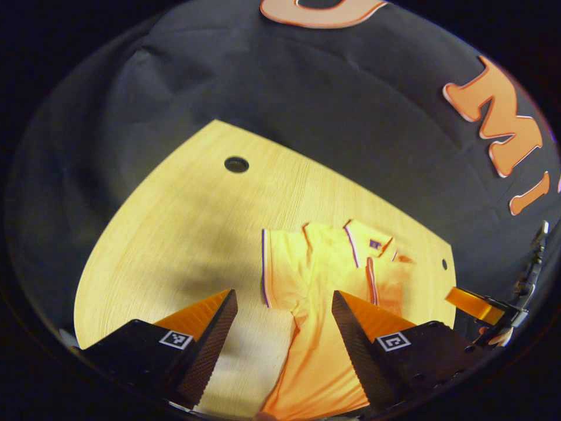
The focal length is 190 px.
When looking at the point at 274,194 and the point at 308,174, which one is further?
the point at 308,174

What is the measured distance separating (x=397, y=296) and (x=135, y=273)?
0.534 meters

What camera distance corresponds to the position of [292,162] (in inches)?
18.77

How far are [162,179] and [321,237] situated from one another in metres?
0.345

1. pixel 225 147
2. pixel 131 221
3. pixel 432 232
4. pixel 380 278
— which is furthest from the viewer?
pixel 432 232

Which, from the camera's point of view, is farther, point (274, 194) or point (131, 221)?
point (274, 194)

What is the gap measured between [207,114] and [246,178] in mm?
288

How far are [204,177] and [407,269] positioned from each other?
547 mm

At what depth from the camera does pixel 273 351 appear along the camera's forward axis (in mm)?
211

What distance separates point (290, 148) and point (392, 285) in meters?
0.494

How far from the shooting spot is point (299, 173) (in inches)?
18.18

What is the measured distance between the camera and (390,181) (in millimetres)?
488

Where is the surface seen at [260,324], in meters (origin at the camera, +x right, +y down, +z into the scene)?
(-0.032, 0.197, 0.234)

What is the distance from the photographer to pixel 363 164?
0.476m

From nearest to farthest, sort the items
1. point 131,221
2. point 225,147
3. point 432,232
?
point 131,221 → point 225,147 → point 432,232

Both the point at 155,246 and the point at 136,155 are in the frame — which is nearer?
the point at 155,246

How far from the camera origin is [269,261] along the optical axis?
0.996 ft

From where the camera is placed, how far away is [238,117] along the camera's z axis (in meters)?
0.463

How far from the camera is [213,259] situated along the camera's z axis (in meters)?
0.271

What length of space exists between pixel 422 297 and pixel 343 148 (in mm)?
538

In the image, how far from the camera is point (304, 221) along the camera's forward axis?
380mm

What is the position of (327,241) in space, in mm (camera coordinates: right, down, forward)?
(95, 71, 366)

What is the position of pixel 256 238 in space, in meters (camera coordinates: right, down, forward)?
(-0.041, 0.056, 0.320)
